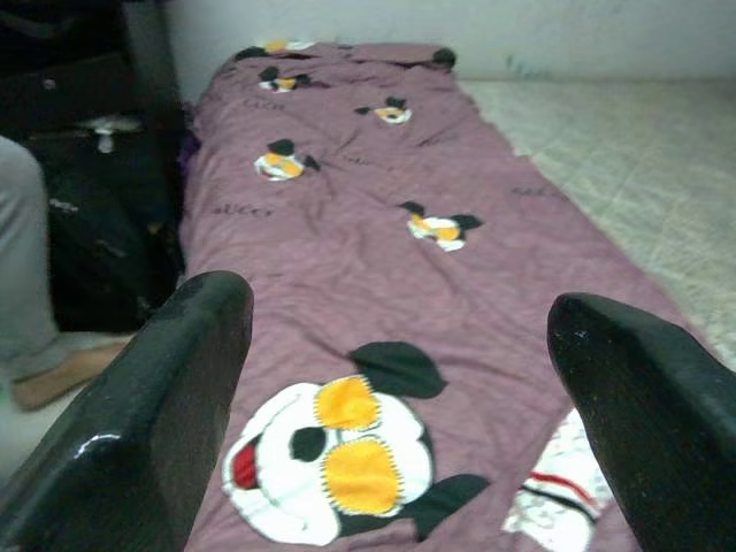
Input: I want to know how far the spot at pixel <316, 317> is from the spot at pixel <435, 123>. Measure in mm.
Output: Somewhere around 655mm.
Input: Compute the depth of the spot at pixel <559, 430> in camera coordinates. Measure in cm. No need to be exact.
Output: I'd estimate 45cm.
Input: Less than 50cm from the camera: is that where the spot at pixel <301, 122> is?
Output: No.
